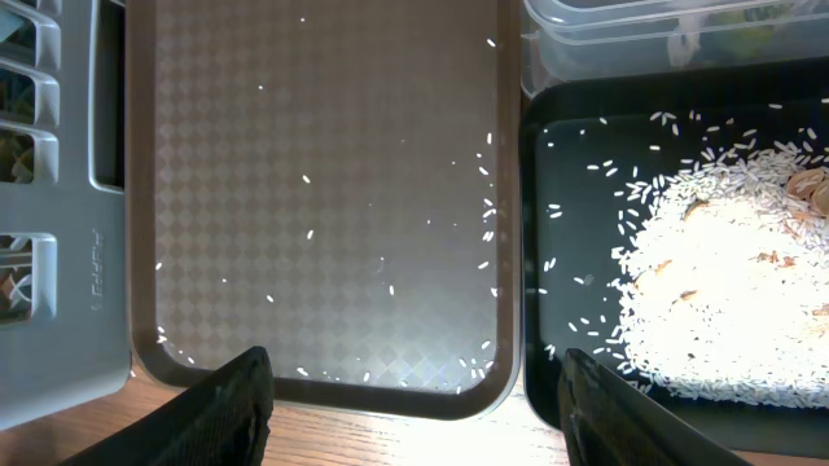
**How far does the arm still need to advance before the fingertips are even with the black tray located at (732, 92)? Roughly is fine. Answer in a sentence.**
Looking down the gripper's axis, the fingertips are behind the black tray located at (732, 92) by 17 centimetres.

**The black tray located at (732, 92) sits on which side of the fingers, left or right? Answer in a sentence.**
To center on the black tray located at (732, 92), the arm must translate right.

